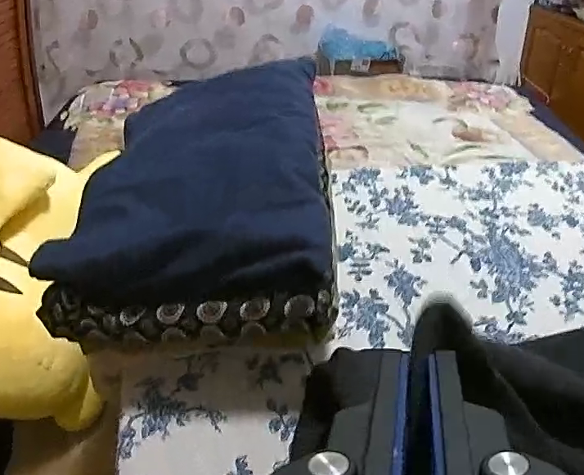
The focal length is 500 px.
Guess how far the spot at pixel (513, 323) is from the lens. A rough figure will do. Tell me briefly.
=> Depth: 1 foot.
Guess how far the spot at pixel (402, 98) is from the lens. A rough figure will do. Tell me briefly.
=> Depth: 5 feet.
Guess how far the spot at pixel (44, 129) is from the lens. A rough figure will do. Tell me briefly.
=> Depth: 4 feet.
Guess how far the spot at pixel (350, 341) is from the lens. A rough figure will do. Tell me briefly.
=> Depth: 1 foot.
Guess how far the spot at pixel (402, 83) is from the lens. A rough figure will do. Tell me briefly.
=> Depth: 5 feet.
